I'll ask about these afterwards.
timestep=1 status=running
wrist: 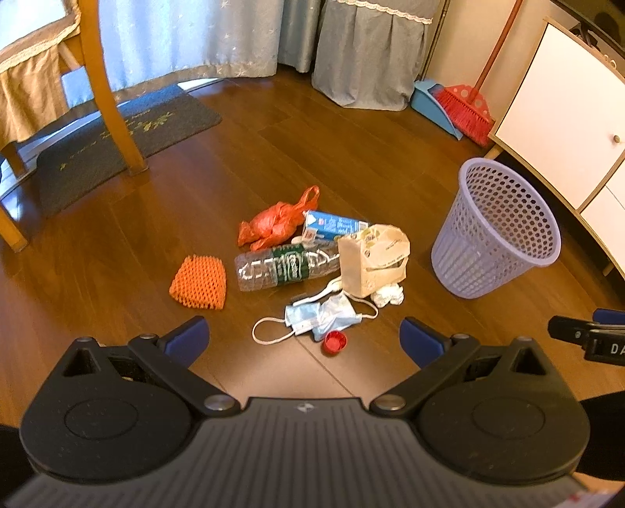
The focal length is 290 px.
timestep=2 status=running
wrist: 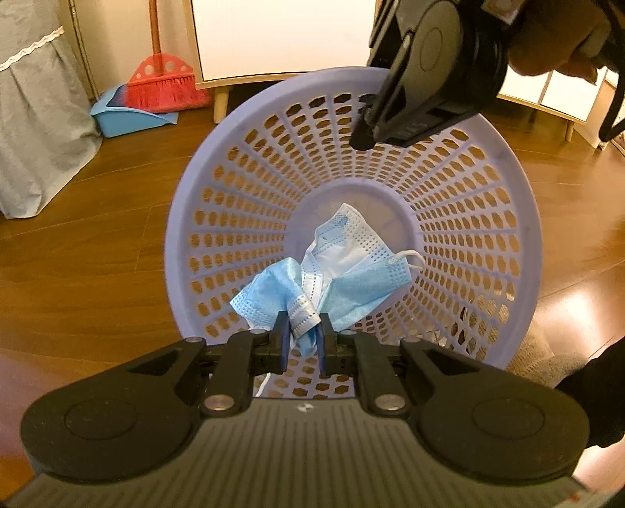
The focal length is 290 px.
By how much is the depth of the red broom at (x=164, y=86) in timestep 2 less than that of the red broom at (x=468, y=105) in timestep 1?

9.1 in

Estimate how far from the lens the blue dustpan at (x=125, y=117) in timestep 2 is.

roughly 24.1 in

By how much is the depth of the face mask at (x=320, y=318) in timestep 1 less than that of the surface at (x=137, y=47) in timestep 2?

6.7 in

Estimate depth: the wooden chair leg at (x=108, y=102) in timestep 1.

roughly 17.7 in

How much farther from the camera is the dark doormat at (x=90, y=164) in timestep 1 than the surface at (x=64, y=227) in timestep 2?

6.0 in

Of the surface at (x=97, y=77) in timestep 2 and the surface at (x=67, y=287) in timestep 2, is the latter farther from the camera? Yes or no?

no

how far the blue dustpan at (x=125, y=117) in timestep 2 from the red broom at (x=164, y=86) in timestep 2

roughly 5.4 in

